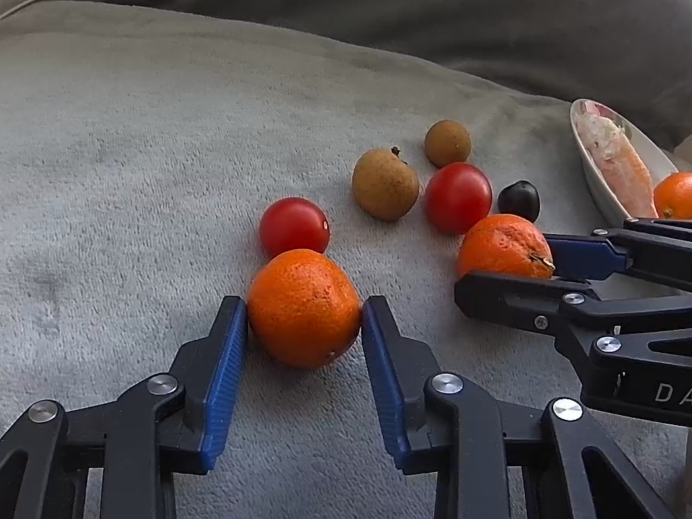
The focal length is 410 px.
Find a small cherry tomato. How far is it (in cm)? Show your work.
Pixel: (292, 224)
Edges: (258, 229), (327, 222)
Apparent size = sqrt((327 - 258)^2 + (229 - 222)^2) = 69 px
Real size: about 2.5 cm
Distance from the camera = focal length * real size / apparent size = 410 * 2.5 / 69 = 14.9 cm
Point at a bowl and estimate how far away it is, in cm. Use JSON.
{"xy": [652, 155], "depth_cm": 26.8}
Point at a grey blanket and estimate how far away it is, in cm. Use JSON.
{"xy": [42, 209], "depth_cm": 13.2}
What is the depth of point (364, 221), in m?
0.169
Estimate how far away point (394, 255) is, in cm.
16.1
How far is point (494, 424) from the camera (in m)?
0.063
